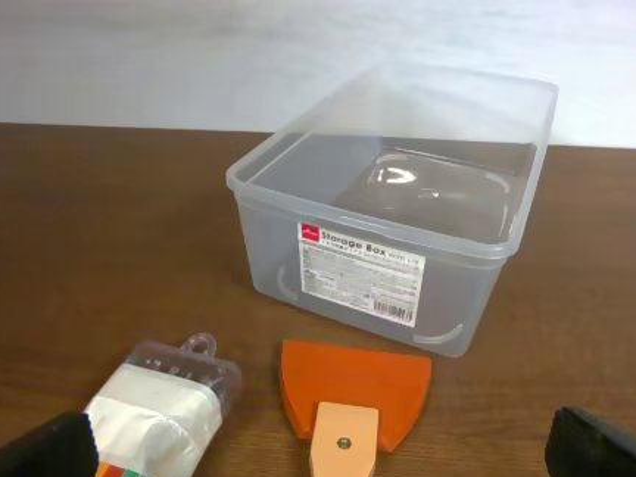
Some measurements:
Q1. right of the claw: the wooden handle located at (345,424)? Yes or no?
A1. yes

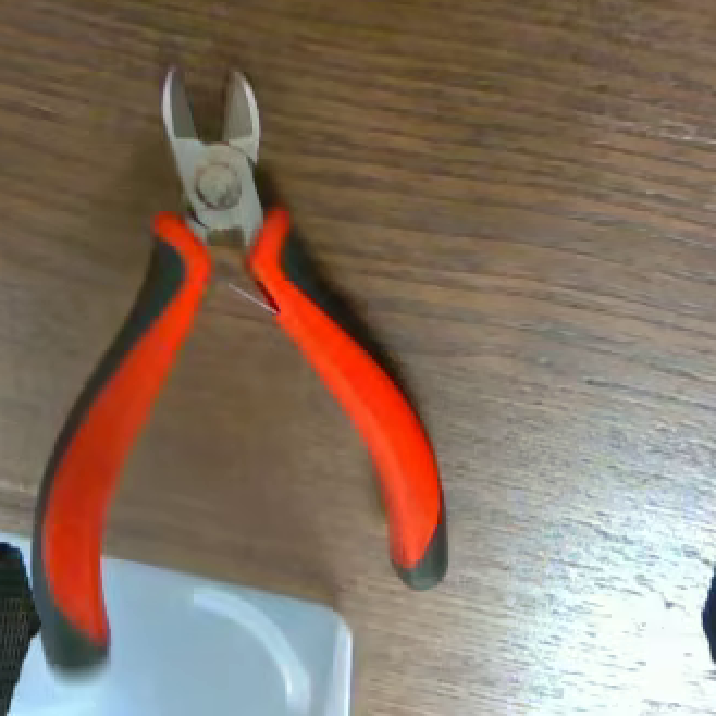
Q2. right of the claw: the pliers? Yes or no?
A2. no

